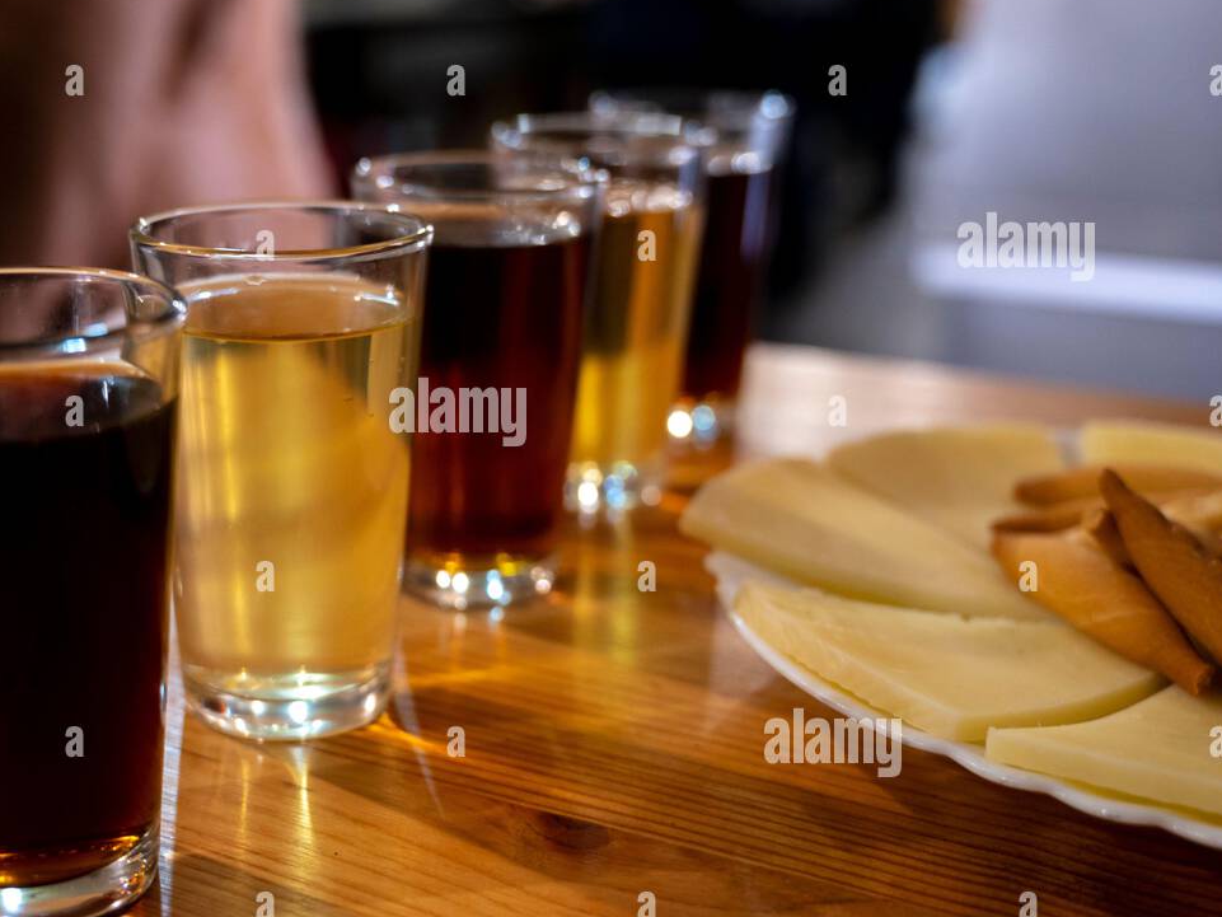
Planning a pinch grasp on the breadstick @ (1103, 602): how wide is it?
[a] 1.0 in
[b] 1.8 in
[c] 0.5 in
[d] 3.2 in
c
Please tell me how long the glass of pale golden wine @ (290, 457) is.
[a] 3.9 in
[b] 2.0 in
a
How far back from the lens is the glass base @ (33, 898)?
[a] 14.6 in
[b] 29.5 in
a
